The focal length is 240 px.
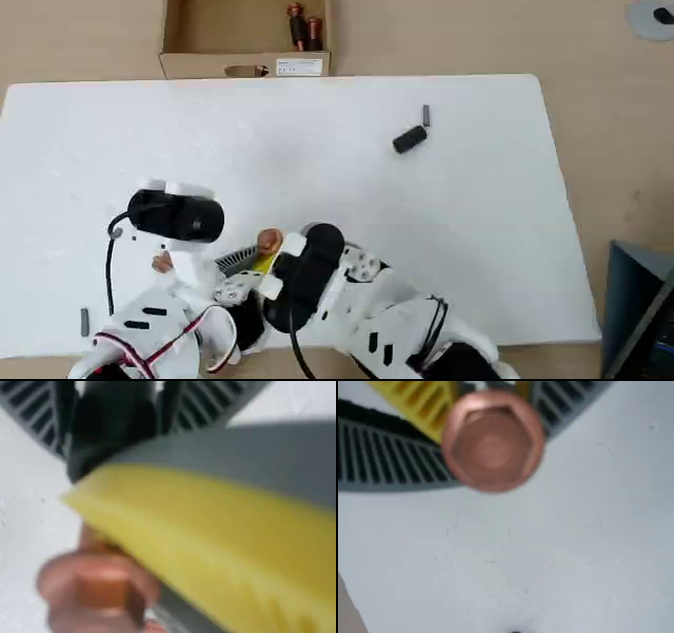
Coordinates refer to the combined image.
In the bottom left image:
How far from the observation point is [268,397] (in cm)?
33.1

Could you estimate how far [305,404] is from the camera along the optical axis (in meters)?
0.332

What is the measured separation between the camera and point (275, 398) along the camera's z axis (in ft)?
1.082

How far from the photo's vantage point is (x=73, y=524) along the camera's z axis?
0.724 feet

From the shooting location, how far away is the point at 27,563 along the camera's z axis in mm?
204
